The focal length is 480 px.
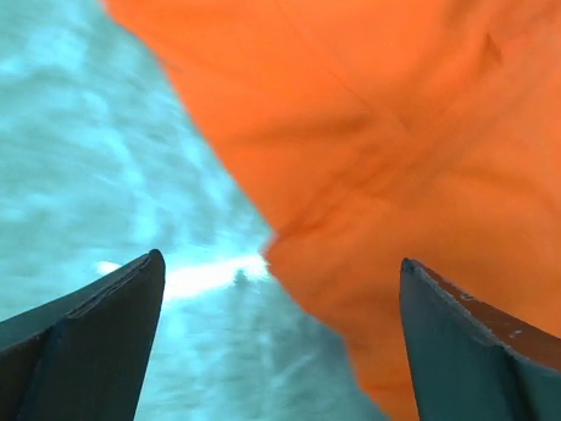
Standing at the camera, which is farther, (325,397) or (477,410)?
(325,397)

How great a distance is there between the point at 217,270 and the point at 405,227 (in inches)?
3.80

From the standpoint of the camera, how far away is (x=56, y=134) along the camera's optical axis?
0.852 ft

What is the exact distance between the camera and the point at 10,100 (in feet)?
0.867

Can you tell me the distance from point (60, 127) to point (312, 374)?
185 millimetres

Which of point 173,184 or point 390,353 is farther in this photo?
point 173,184

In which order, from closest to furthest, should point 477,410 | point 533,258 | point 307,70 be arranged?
point 477,410 < point 533,258 < point 307,70

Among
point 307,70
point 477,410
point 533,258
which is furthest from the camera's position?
point 307,70

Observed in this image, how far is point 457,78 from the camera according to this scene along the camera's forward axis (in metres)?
0.231

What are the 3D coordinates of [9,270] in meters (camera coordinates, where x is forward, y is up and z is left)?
(0.250, -0.031, 0.140)

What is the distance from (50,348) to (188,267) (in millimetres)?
160

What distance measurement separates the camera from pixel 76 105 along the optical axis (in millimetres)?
262

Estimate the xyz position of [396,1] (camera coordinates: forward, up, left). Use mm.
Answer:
(241, 107, -60)

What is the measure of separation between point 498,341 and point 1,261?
0.816ft

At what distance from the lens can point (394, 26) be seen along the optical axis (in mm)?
239

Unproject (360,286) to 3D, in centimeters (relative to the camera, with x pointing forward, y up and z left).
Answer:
(23.3, -3.7, -3.9)

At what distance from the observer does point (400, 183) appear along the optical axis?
235mm

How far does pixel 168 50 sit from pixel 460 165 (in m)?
0.165

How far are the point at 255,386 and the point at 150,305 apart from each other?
11.6cm

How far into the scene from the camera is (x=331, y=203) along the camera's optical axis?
0.784 ft

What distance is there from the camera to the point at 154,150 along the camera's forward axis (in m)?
0.255

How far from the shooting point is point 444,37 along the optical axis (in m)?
0.234

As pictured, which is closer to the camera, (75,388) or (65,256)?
(75,388)
